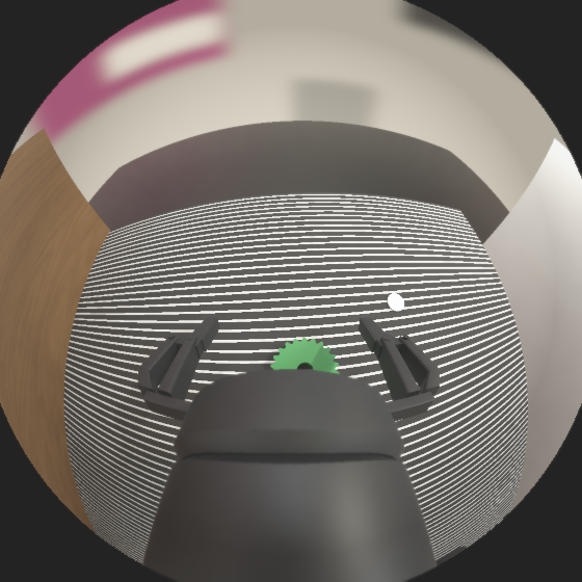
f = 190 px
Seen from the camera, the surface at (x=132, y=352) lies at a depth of seventeen centimetres.
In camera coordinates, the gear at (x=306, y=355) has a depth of sixteen centimetres.
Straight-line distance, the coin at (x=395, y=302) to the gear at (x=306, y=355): eleven centimetres.
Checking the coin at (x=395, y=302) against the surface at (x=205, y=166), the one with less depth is the coin at (x=395, y=302).
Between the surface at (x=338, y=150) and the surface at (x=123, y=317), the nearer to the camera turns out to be the surface at (x=123, y=317).
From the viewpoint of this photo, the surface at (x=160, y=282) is twenty-one centimetres away.
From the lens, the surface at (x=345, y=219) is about twenty-five centimetres away.
